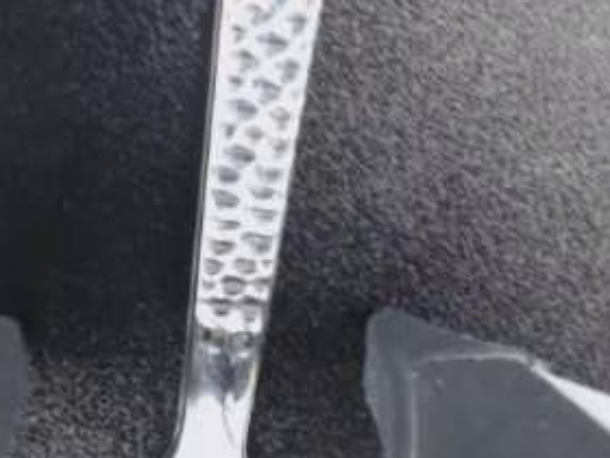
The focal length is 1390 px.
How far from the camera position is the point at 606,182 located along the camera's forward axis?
0.519 ft

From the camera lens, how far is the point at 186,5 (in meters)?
0.149

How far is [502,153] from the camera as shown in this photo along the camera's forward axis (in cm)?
15.5

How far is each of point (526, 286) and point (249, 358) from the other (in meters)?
0.033

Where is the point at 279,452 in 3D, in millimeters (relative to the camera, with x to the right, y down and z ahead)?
(-3, 25, 158)

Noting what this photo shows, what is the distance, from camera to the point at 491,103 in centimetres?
15.4

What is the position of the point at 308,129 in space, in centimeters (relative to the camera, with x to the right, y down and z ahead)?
(0.0, -1.1, 15.2)

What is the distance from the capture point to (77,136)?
15.2cm

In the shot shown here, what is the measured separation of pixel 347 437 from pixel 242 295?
0.070ft

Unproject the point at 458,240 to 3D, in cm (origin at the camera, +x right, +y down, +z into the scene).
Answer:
(1.7, 0.1, 15.8)

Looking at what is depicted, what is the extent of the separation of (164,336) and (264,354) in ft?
0.038

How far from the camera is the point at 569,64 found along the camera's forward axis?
0.153 meters

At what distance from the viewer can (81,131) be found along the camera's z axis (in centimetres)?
15.2

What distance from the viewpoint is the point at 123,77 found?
0.151 meters

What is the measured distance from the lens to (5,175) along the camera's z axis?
0.499 feet

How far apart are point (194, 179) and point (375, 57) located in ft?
0.077

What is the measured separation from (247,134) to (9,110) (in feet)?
0.086
